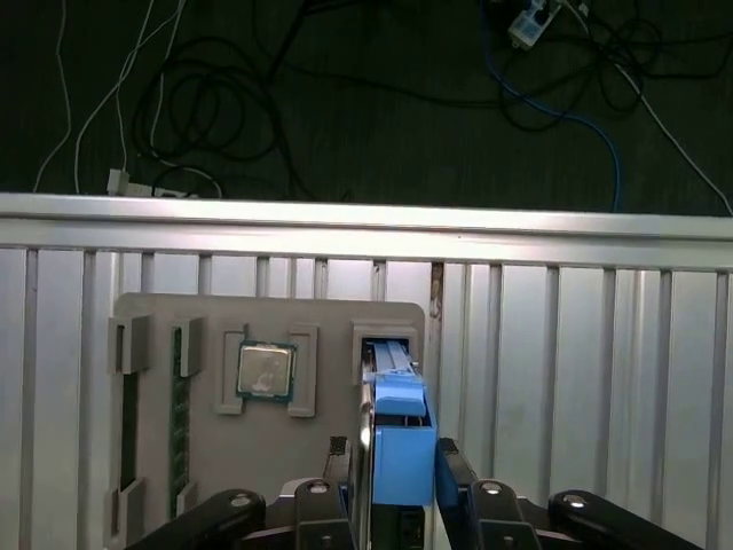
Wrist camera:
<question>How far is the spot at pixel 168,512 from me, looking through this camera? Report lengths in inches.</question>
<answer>11 in or so.</answer>
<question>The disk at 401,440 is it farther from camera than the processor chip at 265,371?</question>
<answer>no</answer>
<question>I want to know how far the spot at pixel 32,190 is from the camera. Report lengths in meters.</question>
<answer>1.16 m or so.</answer>
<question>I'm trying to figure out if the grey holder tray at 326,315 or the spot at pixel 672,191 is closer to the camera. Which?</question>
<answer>That's the grey holder tray at 326,315.</answer>
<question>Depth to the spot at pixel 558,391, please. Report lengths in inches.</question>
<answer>I'd estimate 12 in.</answer>
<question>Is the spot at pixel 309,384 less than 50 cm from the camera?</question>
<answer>yes</answer>
